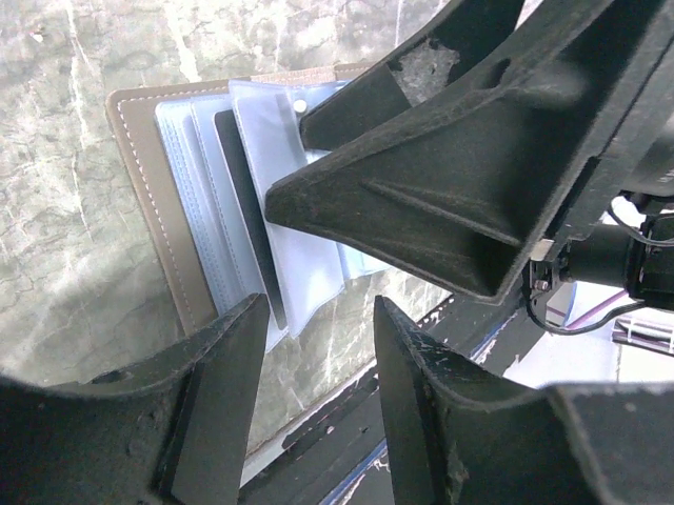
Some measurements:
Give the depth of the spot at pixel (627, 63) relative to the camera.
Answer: I'd say 0.082 m.
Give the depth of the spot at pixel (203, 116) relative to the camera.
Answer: I'd say 0.152 m.
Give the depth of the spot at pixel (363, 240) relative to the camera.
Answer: I'd say 0.135 m.
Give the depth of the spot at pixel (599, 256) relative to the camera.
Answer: I'd say 0.395 m.
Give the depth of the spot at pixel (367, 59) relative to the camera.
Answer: I'd say 0.214 m.
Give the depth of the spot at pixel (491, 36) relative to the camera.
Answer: I'd say 0.152 m.
